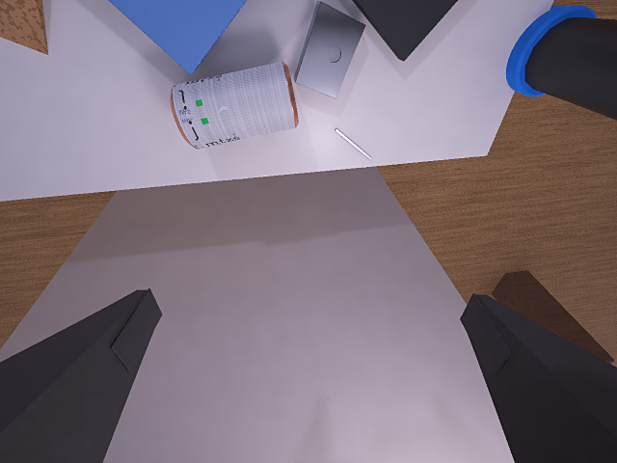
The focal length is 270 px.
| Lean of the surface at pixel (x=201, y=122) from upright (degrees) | 86° |
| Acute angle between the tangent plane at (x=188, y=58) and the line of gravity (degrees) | 90° |
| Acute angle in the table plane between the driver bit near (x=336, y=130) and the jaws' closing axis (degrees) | 39° |
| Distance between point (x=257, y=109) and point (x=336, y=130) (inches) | 5 inches |
